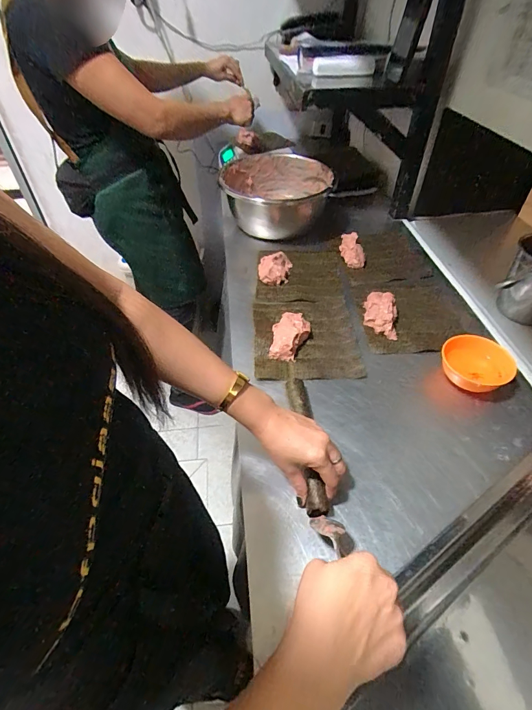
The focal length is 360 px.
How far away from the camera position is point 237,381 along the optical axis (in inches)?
16.72

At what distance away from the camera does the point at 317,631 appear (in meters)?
0.257

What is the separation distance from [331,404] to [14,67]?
1.056 m

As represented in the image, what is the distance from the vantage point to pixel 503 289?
725mm

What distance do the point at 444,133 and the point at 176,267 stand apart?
830mm

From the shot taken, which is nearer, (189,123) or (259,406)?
(259,406)

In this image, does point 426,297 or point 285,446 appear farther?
point 426,297

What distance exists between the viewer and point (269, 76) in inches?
56.36

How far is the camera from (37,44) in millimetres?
818

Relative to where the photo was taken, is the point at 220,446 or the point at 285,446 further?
the point at 220,446

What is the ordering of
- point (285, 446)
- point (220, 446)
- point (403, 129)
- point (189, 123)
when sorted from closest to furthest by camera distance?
point (285, 446), point (403, 129), point (189, 123), point (220, 446)

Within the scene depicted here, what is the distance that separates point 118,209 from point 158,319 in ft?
2.743

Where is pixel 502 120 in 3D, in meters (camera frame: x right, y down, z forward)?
(0.533, -0.527, 0.812)

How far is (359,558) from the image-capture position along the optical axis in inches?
11.41

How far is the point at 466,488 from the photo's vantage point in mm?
479

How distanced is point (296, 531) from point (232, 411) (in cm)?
17.0

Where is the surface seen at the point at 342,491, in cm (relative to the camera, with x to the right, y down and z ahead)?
(10.0, 17.8, 47.1)

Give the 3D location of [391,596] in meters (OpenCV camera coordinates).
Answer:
(0.096, 0.185, 0.276)

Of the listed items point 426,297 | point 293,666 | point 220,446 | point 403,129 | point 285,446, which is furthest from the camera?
point 220,446

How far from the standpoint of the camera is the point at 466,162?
33.80 inches

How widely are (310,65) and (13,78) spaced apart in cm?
71.4

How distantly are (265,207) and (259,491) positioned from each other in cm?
67.0

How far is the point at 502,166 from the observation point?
32.60 inches
